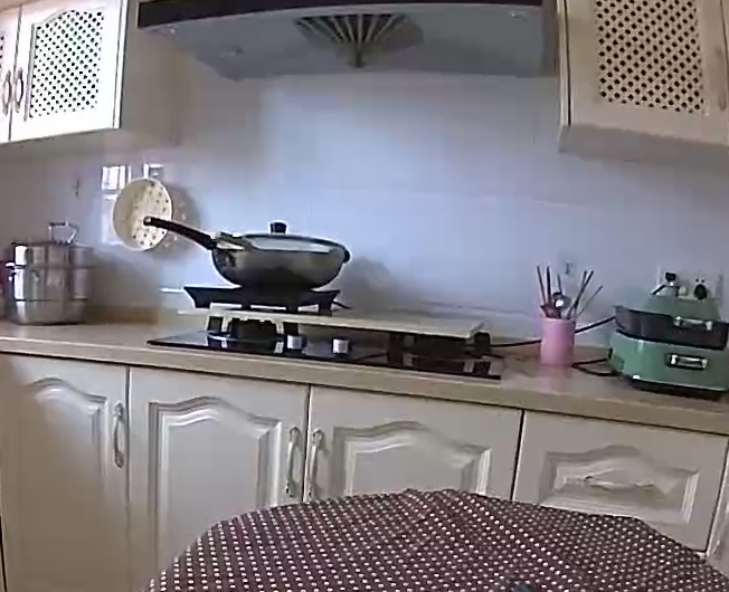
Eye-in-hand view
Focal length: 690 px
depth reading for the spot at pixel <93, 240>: 2.0 m
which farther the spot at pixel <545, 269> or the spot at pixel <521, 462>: The spot at pixel <545, 269>
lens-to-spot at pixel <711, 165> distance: 1.5 m
